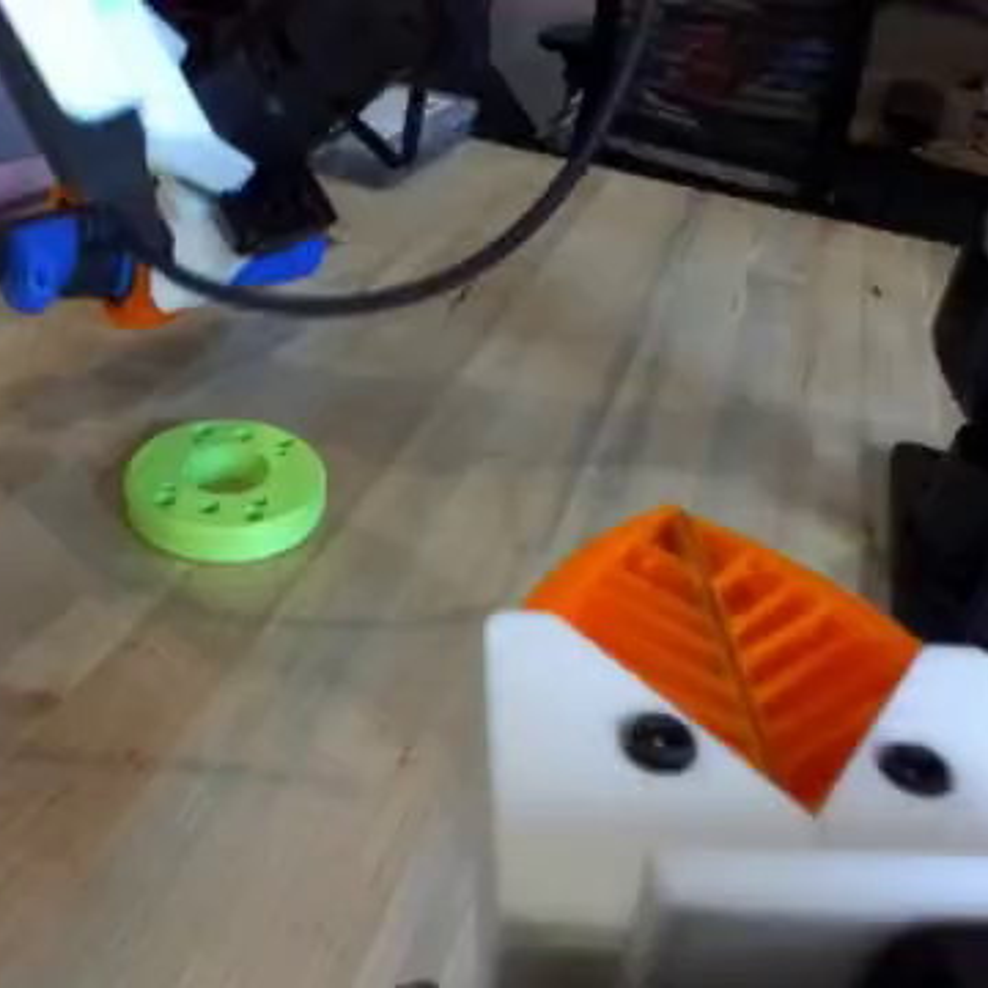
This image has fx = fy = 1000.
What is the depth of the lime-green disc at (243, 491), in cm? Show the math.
Actual size: about 8.6 cm
Edge pixels: (124, 491), (325, 491)
Apparent size = 325 - 124 = 201 px
Depth = focal length * actual size / apparent size = 1000 * 8.6 / 201 = 42.8 cm
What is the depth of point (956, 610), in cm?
42.8
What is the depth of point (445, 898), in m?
0.313
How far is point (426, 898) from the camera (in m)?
0.312
